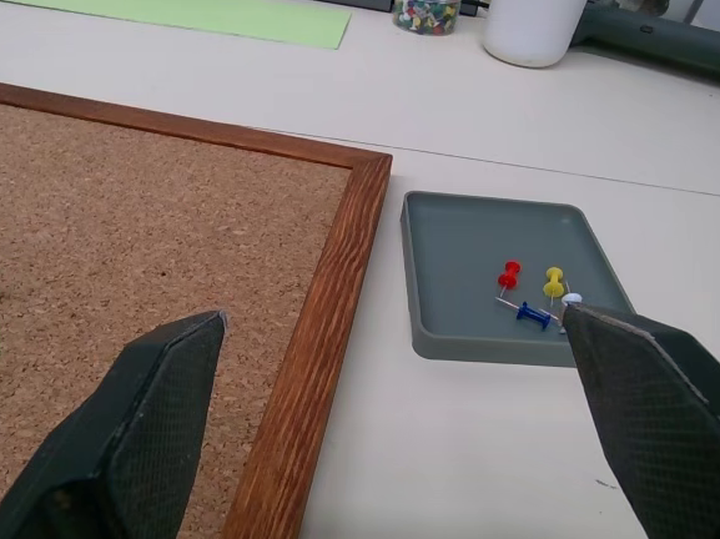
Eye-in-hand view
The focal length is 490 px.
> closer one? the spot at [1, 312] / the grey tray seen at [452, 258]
The spot at [1, 312].
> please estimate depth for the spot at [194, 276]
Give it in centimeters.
18.2cm.
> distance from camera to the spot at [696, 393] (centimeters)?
6.5cm.
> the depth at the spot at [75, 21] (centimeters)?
36.8cm.
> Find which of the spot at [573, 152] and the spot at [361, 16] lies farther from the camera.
The spot at [361, 16].
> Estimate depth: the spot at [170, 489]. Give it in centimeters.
7.1cm.
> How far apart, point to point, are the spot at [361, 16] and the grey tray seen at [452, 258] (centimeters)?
34.1cm.
